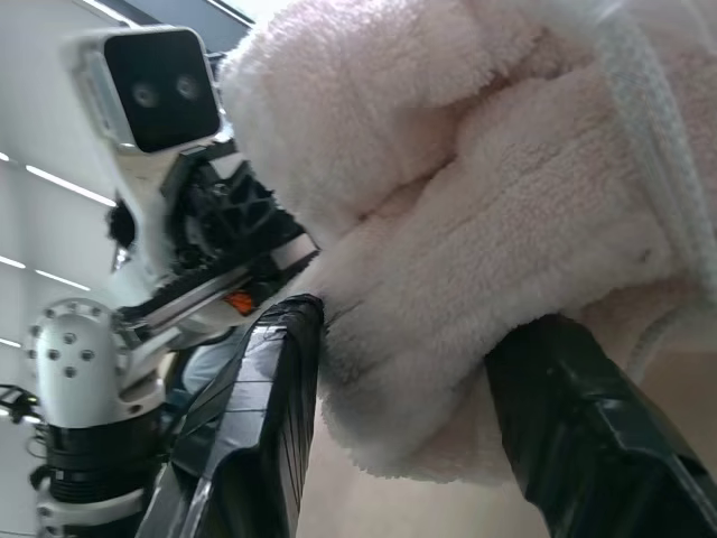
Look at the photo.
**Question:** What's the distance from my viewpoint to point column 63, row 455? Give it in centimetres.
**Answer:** 21.2

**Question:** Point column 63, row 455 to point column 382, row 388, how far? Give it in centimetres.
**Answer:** 20.5

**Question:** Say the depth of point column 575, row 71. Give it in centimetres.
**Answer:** 6.5

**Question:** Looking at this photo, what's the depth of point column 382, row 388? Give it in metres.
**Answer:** 0.085

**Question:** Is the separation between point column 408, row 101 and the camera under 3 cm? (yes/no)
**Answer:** No.

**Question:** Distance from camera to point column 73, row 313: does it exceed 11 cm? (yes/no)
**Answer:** Yes.

